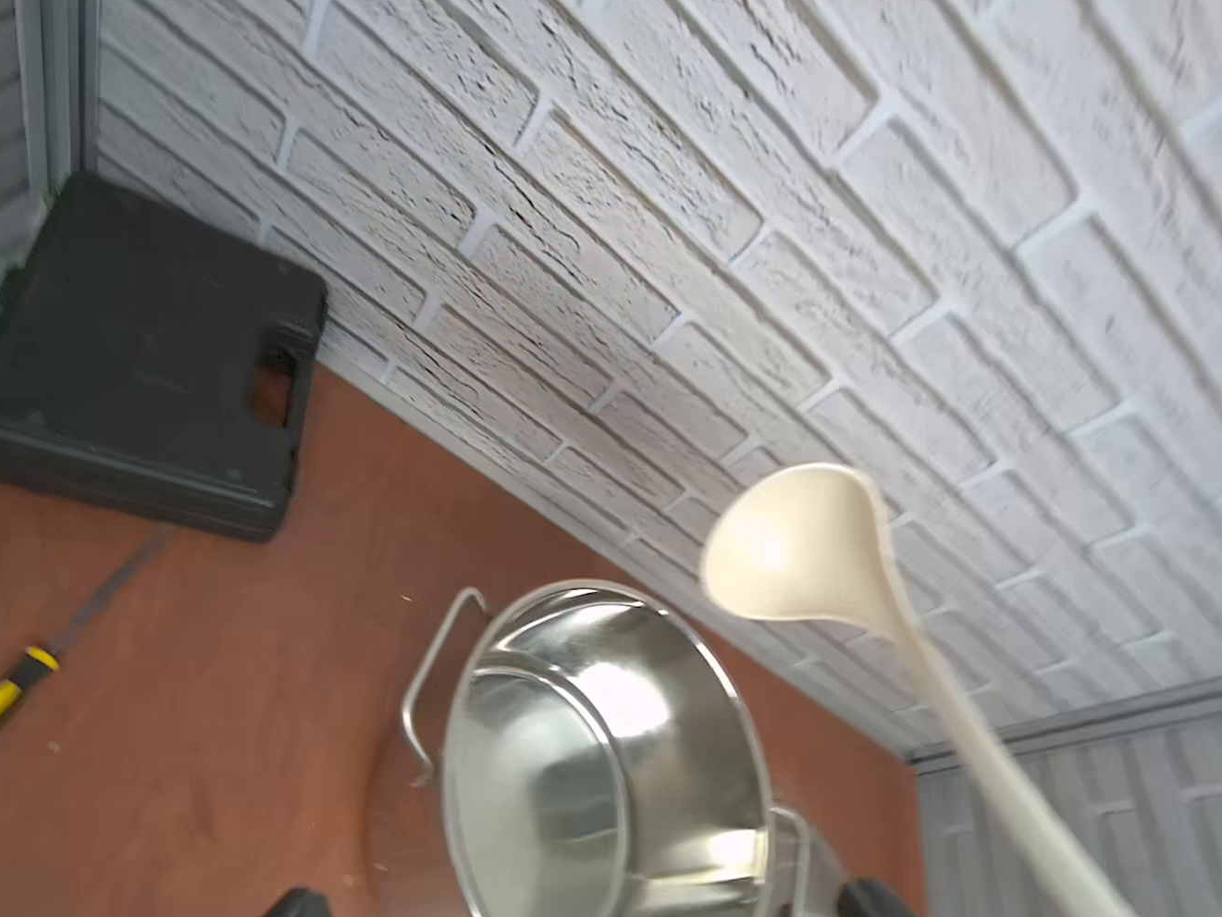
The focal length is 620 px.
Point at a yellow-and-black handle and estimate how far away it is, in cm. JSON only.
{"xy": [38, 662], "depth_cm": 38.4}
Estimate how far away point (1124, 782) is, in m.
0.730
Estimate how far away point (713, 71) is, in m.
0.410
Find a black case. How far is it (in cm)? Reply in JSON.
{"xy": [149, 315], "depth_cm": 44.8}
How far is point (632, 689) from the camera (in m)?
0.547
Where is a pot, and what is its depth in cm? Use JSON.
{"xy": [568, 874], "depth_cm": 53.2}
